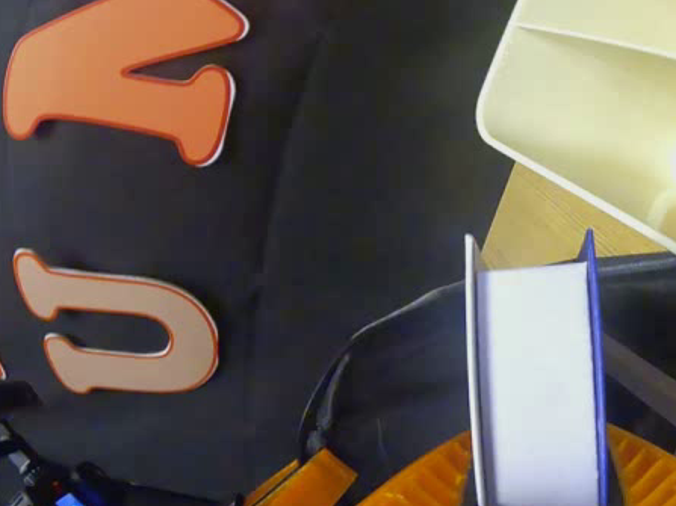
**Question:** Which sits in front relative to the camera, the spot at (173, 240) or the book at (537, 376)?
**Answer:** the book at (537, 376)

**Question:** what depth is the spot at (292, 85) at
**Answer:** ~51.3 cm

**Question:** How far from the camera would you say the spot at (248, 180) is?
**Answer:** ~57.4 cm

